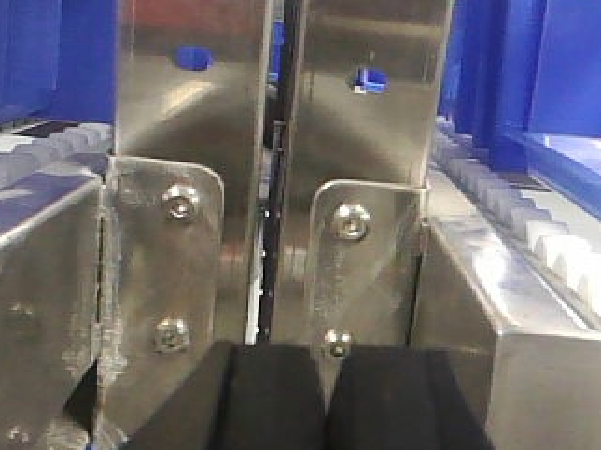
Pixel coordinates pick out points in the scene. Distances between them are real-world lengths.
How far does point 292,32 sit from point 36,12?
1.115 ft

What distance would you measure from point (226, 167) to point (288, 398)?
0.661 ft

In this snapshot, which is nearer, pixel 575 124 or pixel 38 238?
pixel 38 238

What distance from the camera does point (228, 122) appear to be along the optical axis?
28.8 centimetres

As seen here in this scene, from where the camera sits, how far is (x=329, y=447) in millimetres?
94

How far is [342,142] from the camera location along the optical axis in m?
0.284

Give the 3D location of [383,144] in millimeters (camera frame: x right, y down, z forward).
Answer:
(27, -26, 293)

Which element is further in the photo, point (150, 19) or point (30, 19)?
point (30, 19)

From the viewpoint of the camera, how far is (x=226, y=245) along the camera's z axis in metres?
0.313

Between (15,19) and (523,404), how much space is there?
43.9 centimetres

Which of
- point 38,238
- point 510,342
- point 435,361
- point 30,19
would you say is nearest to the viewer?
point 435,361

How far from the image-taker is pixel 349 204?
0.293 meters

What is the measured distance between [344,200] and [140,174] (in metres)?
0.067

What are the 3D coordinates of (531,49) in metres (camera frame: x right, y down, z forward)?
(0.173, -0.132, 0.690)

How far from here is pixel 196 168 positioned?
298 millimetres

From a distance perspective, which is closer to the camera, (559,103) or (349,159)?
(349,159)

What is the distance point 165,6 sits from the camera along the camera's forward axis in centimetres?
28.3

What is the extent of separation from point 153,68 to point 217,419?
0.664ft

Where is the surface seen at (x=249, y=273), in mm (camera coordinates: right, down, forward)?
(-18, 17, 324)

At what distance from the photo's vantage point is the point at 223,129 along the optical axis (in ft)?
0.950

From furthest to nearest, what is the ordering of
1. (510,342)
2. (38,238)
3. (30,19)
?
(30,19) → (38,238) → (510,342)

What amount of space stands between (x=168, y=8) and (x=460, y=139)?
539 millimetres

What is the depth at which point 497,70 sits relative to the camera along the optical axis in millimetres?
711
